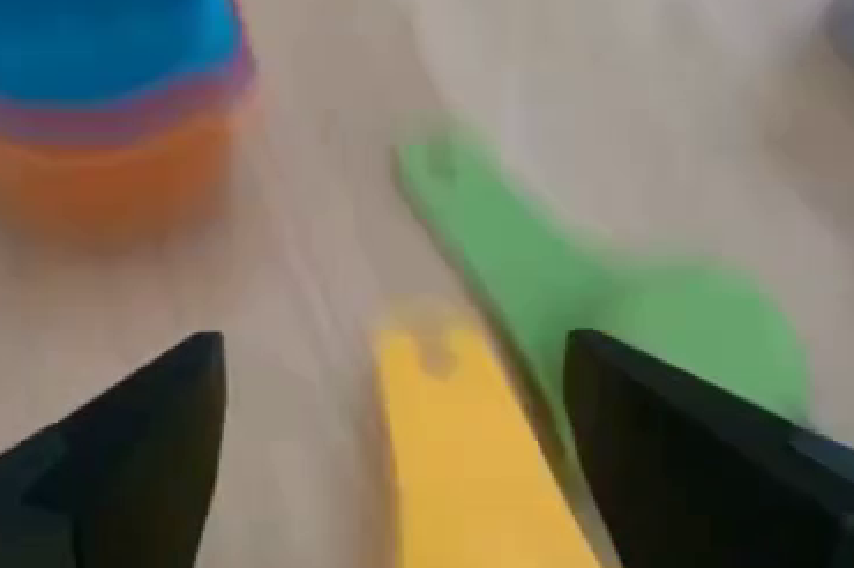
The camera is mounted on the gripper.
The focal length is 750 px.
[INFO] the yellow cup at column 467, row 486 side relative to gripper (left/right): Right.
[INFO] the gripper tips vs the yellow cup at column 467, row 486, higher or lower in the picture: Higher.
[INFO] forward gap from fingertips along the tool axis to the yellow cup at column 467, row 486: 3.2cm.
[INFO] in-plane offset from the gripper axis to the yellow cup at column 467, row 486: 2.0cm right / 4.9cm down.
